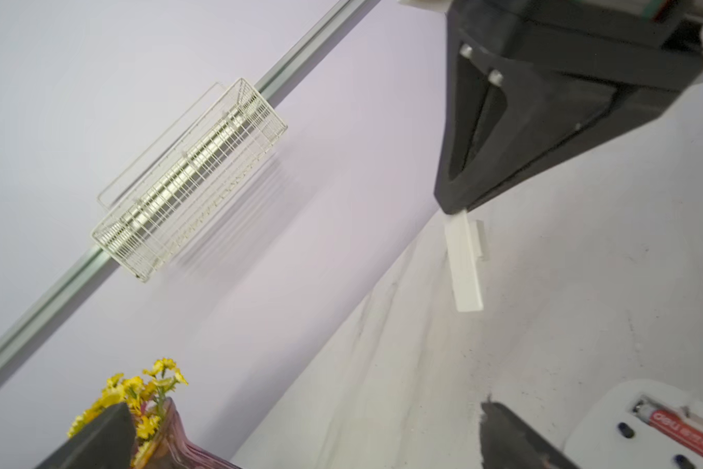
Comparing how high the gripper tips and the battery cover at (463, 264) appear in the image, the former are lower.
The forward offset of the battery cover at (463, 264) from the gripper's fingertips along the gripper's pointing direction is 2.8 in.
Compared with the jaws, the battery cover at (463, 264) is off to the right.
